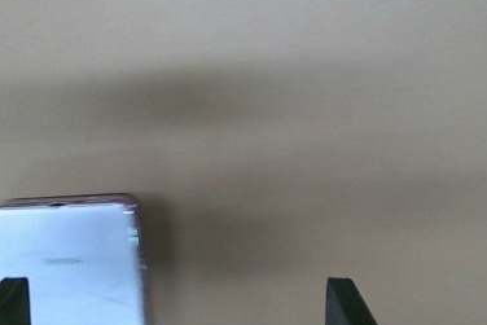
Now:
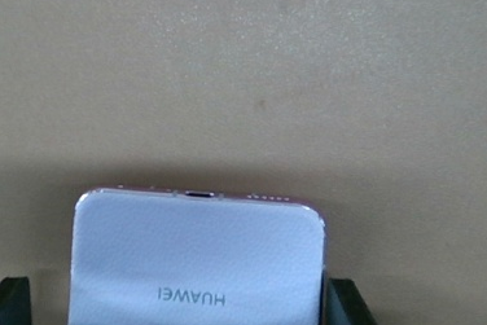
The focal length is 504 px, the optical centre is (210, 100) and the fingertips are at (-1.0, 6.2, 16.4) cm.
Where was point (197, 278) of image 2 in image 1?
[63, 251]
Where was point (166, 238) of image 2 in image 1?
[42, 232]
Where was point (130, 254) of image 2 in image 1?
[23, 243]
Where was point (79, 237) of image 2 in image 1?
out of view
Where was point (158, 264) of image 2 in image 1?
[40, 246]
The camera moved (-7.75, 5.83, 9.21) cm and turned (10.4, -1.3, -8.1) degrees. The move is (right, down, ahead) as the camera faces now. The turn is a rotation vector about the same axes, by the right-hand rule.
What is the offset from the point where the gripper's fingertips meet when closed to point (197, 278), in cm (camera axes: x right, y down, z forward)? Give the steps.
In image 1: (63, 251)
Lens distortion: small
With the camera's turn undone = (63, 251) rotated by (-10.4, 1.3, 8.1) degrees = (38, 332)
Parallax in x = 38 - 197 = -159 px
Pixels from centre = 38 - 210 = -172 px
Depth = (focal length * move right - pixels from centre * move ahead) / parallax = (504 * (-7.75) - (-172) * 9.21) / (-159) = (-3906 - (-1584.12)) / (-159) = -2321.88 / (-159) = 14.6 cm
Right of the camera = (x - centre x) * depth / focal length = (197 - 210) * 14.6 / 504 = -0.4 cm
Down from the camera = (y - centre y) * depth / focal length = (278 - 100) * 14.6 / 504 = 5.2 cm
Offset = (right, down, depth) - fingertips = (-0.4, 5.2, 14.6) - (-1.0, 6.2, 16.4) = (0.6, -1.0, -1.8) cm
Between the fingers? maybe
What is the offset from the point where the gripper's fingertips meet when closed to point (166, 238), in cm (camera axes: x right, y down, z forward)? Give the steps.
In image 1: (42, 232)
Lens distortion: small
With the camera's turn undone = (42, 232) rotated by (-10.4, 1.3, 8.1) degrees = (20, 308)
Parallax in x = 20 - 166 = -146 px
Pixels from centre = 20 - 210 = -190 px
Depth = (focal length * move right - pixels from centre * move ahead) / parallax = (504 * (-7.75) - (-190) * 9.21) / (-146) = (-3906 - (-1749.9)) / (-146) = -2156.1 / (-146) = 14.8 cm
Right of the camera = (x - centre x) * depth / focal length = (166 - 210) * 14.8 / 504 = -1.3 cm
Down from the camera = (y - centre y) * depth / focal length = (238 - 100) * 14.8 / 504 = 4.1 cm
Offset = (right, down, depth) - fingertips = (-1.3, 4.1, 14.8) - (-1.0, 6.2, 16.4) = (-0.3, -2.1, -1.6) cm
Between the fingers? no
